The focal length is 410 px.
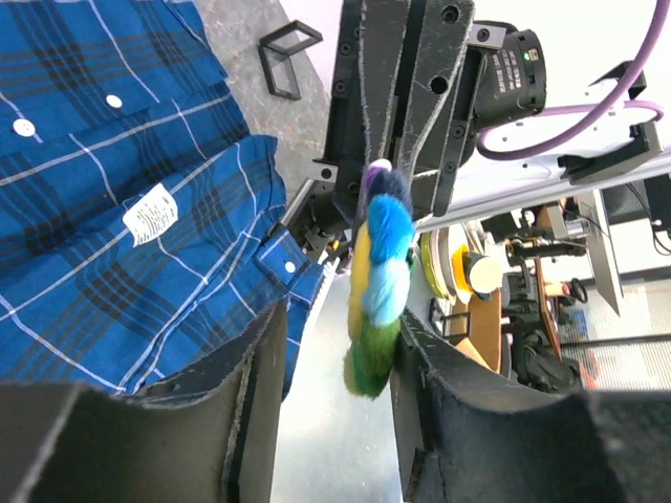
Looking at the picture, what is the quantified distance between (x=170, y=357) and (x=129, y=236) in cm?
11.7

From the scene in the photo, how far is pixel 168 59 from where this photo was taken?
17.07 inches

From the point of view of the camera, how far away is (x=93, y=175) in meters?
0.34

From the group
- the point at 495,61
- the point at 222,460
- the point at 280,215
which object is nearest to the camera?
the point at 222,460

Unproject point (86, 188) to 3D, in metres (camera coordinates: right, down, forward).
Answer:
(-0.207, -0.053, 0.330)

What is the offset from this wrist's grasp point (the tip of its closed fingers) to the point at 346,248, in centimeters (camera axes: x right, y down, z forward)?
(1.1, -2.6, 54.0)

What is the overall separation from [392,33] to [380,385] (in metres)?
0.15

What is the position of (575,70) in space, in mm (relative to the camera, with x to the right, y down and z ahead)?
(362, -282, 627)

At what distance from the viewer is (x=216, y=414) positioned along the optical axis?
0.214 feet

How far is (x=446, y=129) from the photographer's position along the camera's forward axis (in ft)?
0.67

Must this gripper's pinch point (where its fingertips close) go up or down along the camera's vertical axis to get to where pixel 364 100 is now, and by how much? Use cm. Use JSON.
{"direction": "up", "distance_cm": 8.4}

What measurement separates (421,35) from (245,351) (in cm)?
15.9

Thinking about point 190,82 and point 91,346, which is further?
point 190,82

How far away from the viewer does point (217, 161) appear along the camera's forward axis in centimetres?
41.1

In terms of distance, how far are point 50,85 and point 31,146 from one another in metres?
0.06

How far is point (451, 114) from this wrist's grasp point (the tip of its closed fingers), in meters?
0.12

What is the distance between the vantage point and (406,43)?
185 millimetres

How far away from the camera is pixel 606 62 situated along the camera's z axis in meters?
0.61

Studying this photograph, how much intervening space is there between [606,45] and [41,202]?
0.74m

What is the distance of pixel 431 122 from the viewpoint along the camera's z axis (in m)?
0.17

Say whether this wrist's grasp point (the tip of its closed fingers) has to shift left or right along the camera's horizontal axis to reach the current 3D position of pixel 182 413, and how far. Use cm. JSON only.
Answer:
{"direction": "left", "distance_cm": 1.8}

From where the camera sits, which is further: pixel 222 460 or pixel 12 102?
pixel 12 102

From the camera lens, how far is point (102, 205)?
1.128ft

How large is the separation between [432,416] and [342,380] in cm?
54.0

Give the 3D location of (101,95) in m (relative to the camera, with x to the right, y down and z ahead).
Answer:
(-0.213, -0.140, 0.360)

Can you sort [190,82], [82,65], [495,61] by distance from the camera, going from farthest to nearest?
[190,82] > [82,65] > [495,61]

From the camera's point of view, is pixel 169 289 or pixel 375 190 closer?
pixel 375 190
